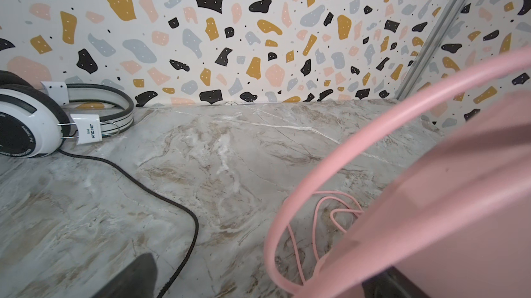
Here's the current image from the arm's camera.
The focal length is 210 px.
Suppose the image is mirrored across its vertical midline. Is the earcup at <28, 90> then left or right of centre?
right
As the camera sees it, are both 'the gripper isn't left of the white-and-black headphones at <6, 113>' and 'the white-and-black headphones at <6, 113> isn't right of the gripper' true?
yes
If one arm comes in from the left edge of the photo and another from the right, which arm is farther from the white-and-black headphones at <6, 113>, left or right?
right
